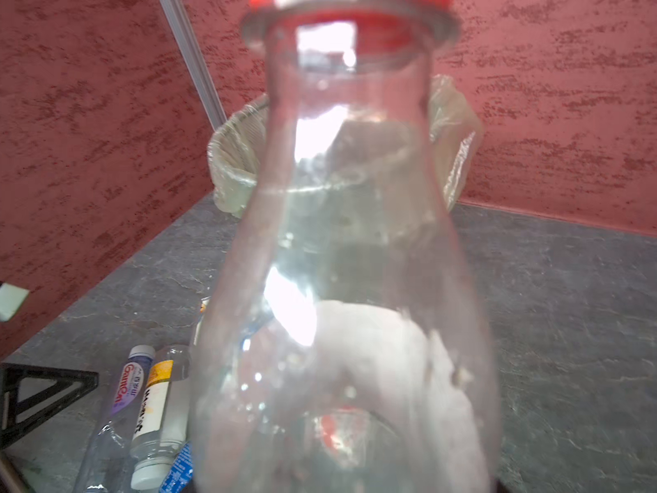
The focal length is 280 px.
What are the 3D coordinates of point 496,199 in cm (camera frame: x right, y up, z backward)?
(36.7, 9.7, -58.8)

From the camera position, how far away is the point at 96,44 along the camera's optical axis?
1.888 feet

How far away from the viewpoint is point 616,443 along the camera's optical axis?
30.2cm

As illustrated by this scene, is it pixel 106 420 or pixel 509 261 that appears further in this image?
pixel 509 261

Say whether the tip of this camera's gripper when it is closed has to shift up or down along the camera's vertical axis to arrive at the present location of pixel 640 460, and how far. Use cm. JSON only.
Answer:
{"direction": "down", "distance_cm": 16.7}

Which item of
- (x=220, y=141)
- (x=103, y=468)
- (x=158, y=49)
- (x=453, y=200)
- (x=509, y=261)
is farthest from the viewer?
(x=158, y=49)

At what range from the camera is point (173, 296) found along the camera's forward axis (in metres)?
0.561

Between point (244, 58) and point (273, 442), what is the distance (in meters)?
0.791

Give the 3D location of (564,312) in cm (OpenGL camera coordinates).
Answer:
(35.9, -9.3, -40.9)

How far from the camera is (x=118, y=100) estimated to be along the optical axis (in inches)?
24.77

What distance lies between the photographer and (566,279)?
0.442m

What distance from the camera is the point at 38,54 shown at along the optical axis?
51.1 cm

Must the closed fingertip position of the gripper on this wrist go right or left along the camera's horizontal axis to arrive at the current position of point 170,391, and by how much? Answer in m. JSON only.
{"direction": "left", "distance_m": 0.209}

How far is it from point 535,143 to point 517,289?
0.834 ft

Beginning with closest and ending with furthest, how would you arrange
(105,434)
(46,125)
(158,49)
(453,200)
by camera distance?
(453,200), (105,434), (46,125), (158,49)

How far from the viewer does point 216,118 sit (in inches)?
32.63

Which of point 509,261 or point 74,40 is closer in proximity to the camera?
point 509,261

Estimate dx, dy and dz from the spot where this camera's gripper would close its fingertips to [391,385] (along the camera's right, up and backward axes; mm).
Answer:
(35, -29, -71)

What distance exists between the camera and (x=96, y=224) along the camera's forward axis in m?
0.649

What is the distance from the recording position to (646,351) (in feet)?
1.163

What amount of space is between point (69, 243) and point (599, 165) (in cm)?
104.6

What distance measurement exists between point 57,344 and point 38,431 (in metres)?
0.150

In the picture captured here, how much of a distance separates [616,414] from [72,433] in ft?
2.343

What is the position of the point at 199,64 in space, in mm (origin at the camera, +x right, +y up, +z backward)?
(-341, 453, -739)

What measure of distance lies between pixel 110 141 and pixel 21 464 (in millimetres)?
554

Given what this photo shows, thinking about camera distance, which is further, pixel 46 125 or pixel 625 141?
pixel 46 125

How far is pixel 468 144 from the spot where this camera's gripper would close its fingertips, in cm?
23.3
